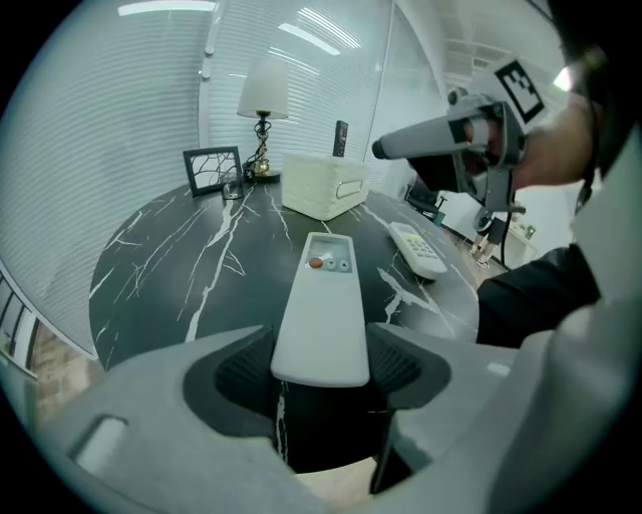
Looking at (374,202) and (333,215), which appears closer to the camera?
(333,215)

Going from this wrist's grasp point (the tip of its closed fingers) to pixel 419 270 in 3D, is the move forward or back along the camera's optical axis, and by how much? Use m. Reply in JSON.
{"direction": "forward", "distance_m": 0.067}

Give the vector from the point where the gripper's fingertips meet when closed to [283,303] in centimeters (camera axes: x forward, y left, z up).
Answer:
(1.7, 4.0, 1.0)

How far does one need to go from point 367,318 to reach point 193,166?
0.466 meters

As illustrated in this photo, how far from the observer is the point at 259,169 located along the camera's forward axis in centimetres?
43.2

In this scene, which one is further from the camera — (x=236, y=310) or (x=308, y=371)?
(x=236, y=310)

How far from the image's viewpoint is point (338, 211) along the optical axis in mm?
289

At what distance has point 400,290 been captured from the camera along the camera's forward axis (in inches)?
6.36

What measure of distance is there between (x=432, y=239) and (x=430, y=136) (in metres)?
0.271

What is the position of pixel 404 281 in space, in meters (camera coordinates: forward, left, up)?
(0.175, -0.107, -0.035)

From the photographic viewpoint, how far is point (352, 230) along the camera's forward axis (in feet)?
0.853

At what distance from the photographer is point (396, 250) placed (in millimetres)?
232

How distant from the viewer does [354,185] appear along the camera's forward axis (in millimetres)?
301

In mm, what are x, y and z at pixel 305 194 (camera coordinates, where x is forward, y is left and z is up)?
(256, 25, 106)

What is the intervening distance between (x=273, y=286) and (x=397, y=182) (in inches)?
89.71

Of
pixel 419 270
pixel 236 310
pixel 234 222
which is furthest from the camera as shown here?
pixel 234 222

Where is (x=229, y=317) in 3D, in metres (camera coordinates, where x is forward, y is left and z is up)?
(0.107, 0.073, -0.052)

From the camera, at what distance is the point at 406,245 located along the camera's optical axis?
212mm

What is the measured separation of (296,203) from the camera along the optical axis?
0.904ft

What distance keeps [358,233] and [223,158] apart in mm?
403

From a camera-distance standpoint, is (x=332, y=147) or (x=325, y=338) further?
(x=332, y=147)

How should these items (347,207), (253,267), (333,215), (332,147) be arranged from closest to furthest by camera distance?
(253,267) < (333,215) < (347,207) < (332,147)

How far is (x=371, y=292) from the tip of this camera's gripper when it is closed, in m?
0.066

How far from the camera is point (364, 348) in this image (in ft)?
0.270

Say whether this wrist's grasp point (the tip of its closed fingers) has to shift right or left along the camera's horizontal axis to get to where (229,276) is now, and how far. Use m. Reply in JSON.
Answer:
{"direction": "left", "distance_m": 0.100}

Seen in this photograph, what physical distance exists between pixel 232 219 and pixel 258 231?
0.064m

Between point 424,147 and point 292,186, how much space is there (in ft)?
0.717
